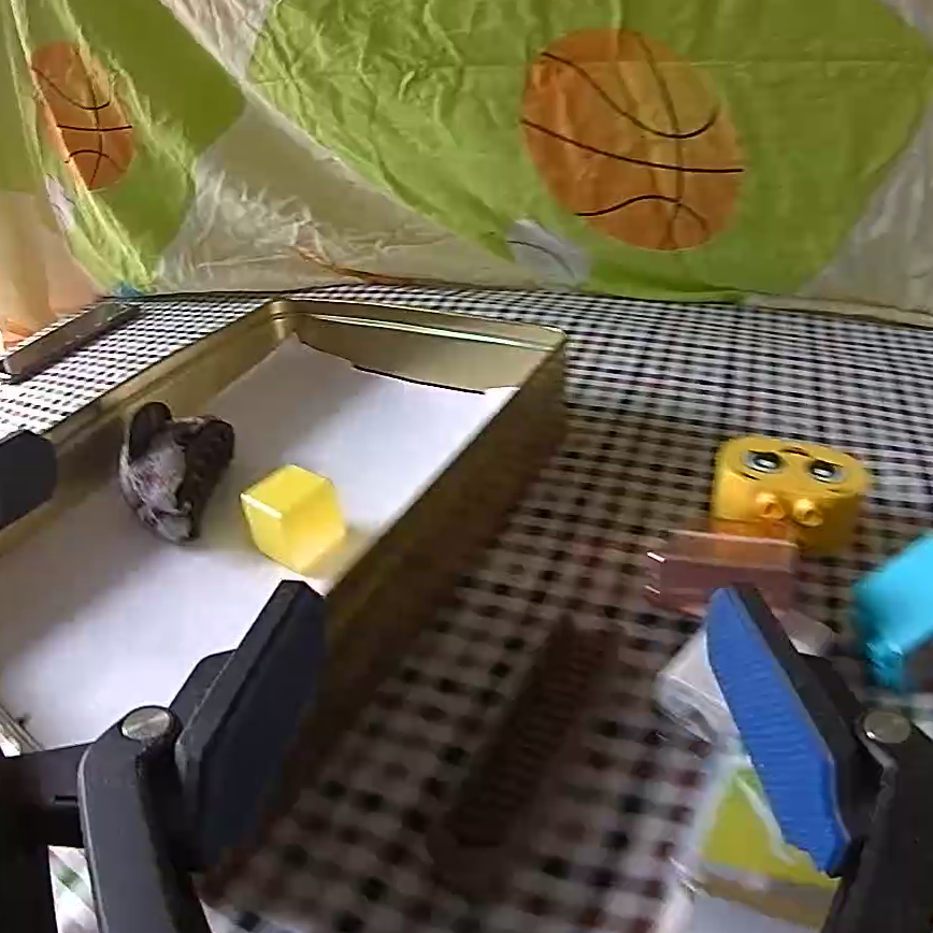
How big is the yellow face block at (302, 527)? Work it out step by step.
Real size: about 3.9 cm
Edge pixels: (268, 475), (321, 557)
Size in the image = sqrt((321 - 268)^2 + (557 - 475)^2) = 98 px
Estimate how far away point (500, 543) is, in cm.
26.7
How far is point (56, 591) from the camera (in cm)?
22.6
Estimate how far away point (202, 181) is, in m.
0.522
